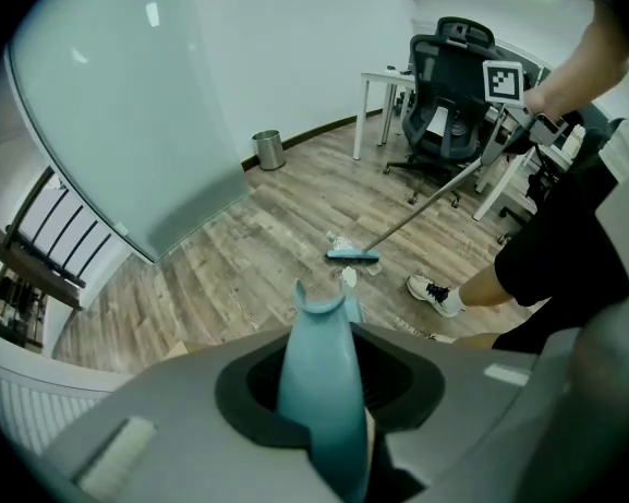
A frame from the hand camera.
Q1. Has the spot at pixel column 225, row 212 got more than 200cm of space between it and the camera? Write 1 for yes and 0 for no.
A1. 0

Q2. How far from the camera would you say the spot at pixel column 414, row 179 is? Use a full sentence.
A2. The distance between the camera and the spot at pixel column 414, row 179 comes out to 118.7cm.

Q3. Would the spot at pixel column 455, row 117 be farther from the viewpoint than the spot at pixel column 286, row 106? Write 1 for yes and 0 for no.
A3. 0

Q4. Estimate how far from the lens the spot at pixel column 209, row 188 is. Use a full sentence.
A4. The spot at pixel column 209, row 188 sits 95.7cm from the camera.

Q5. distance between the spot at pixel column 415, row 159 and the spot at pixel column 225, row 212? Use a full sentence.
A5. The 3D distance between the spot at pixel column 415, row 159 and the spot at pixel column 225, row 212 comes to 170.0cm.

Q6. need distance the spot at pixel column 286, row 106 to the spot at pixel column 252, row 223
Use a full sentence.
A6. As the crow flies, the spot at pixel column 286, row 106 to the spot at pixel column 252, row 223 is 119.6cm.

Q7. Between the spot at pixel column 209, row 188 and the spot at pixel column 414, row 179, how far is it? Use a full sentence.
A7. Going straight from the spot at pixel column 414, row 179 to the spot at pixel column 209, row 188 covers 158.8cm.

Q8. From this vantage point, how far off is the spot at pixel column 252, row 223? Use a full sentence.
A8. The spot at pixel column 252, row 223 lies at roughly 102.9cm from the camera.

